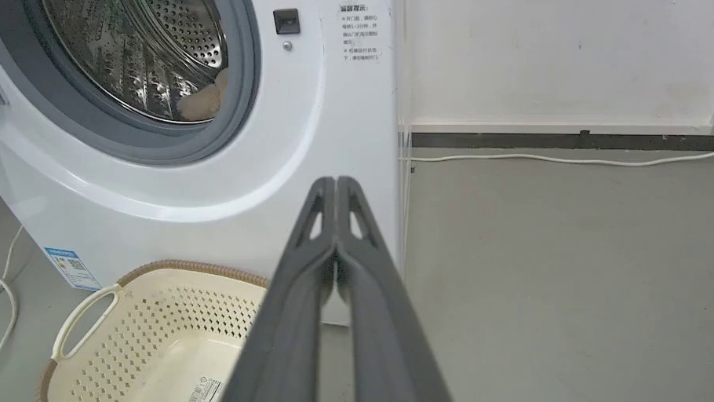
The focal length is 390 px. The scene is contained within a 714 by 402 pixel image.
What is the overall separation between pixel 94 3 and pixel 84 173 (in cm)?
24.8

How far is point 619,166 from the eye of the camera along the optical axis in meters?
0.872

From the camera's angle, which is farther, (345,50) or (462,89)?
(462,89)

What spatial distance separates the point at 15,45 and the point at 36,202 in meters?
0.244

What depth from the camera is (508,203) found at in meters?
0.818

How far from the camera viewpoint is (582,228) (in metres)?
0.753

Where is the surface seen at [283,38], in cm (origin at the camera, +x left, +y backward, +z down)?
(6.8, -33.7, -15.1)

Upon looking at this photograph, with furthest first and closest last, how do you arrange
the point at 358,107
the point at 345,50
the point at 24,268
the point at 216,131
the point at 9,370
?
the point at 24,268 → the point at 9,370 → the point at 216,131 → the point at 358,107 → the point at 345,50

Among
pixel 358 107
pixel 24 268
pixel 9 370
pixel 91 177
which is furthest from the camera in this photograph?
pixel 24 268

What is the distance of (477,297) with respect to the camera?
2.172 feet

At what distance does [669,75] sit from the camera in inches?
31.18

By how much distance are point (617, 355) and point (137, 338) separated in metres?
0.697

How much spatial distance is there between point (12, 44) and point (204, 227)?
0.314m

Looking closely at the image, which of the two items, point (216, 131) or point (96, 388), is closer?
point (216, 131)

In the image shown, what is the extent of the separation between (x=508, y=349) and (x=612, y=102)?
597mm

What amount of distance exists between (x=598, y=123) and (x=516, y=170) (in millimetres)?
205

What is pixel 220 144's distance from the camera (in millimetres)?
428

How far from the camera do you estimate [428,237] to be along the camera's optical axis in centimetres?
76.9

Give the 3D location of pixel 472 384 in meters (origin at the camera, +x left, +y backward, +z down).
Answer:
(-0.157, -0.561, 0.251)

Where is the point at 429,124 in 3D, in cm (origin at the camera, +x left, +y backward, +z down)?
(-17.6, -94.2, -19.0)

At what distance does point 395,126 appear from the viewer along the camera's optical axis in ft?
1.186

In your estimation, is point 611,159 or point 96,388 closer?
point 96,388

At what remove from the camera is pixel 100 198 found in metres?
0.510
